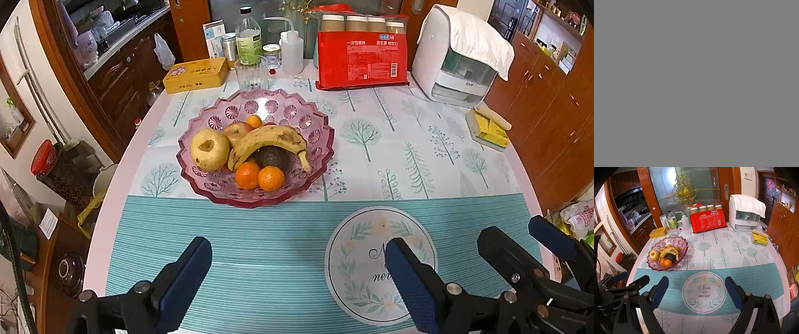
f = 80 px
Q: Estimate the camera's range to the yellow pear @ <654, 255>. A rough figure will do. Don't use digits.
A: forty-one centimetres
Q: Does the banana @ <668, 251> or pixel <725, 196> sit farther from the camera?
A: pixel <725, 196>
Q: Which is farther away in this picture, pixel <728, 306> or pixel <754, 207>?
A: pixel <754, 207>
Q: I'd like to know the distance between pixel <728, 306> and the yellow pear @ <654, 255>. A rough figure will do. Don't use digits.
A: forty-six centimetres
